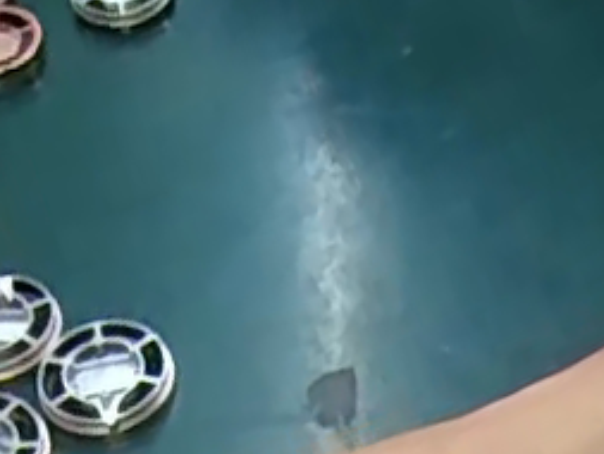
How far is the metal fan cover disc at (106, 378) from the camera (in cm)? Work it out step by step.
Opposite edges: (36, 377), (176, 377)
True size ~ 4.1 cm
Apparent size = 176 - 36 = 140 px
Focal length ~ 1350 px
Depth = focal length * true size / apparent size = 1350 * 4.1 / 140 = 39.5 cm
